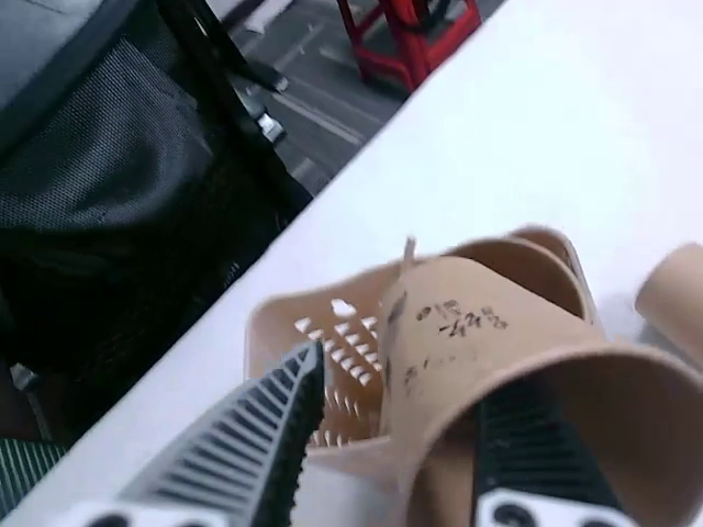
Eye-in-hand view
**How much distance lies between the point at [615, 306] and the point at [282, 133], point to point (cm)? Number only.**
56.4

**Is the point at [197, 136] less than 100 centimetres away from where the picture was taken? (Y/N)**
Y.

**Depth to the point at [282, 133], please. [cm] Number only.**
76.2

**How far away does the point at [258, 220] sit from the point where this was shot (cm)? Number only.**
80.4

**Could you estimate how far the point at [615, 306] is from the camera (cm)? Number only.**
33.1

